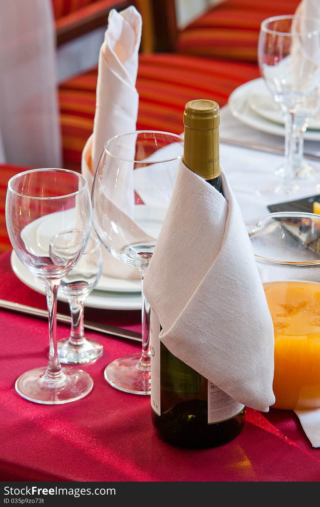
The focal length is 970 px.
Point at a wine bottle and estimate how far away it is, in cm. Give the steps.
Position in the image: (170, 376)
Opposite edges: (191, 447), (200, 100)
Apparent span = sqrt((200 - 191)^2 + (447 - 100)^2) = 347 px
True span ≈ 27.8 cm
Depth = focal length * true span / apparent span = 970 * 27.8 / 347 = 77.7 cm
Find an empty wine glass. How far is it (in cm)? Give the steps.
Position in the image: (134, 222)
Opposite edges: (128, 390), (140, 131)
Apparent span = sqrt((140 - 128)^2 + (390 - 131)^2) = 259 px
True span ≈ 22.4 cm
Depth = focal length * true span / apparent span = 970 * 22.4 / 259 = 83.9 cm
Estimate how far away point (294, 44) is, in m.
1.242
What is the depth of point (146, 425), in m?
0.814
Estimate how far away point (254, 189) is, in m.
1.246
